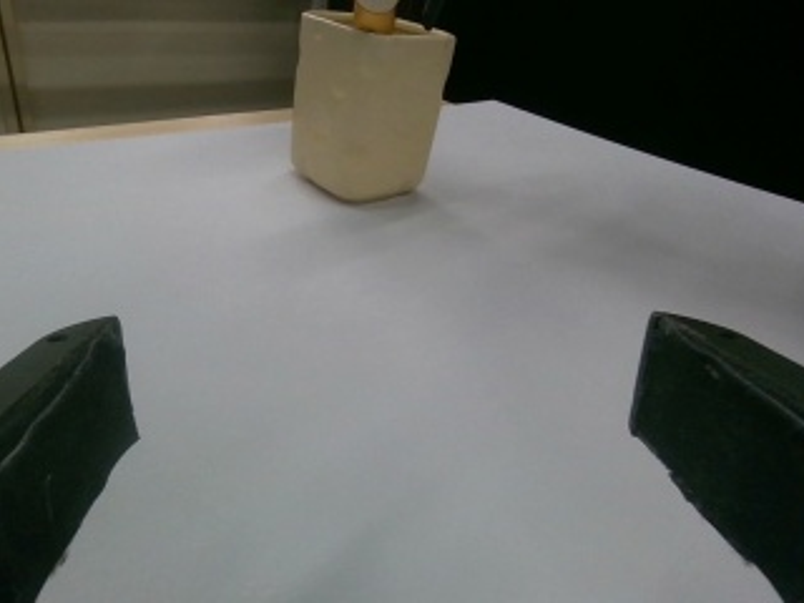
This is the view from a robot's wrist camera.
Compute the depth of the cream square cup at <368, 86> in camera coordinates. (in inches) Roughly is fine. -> 13 in
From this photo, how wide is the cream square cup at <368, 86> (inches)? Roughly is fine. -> 4 in
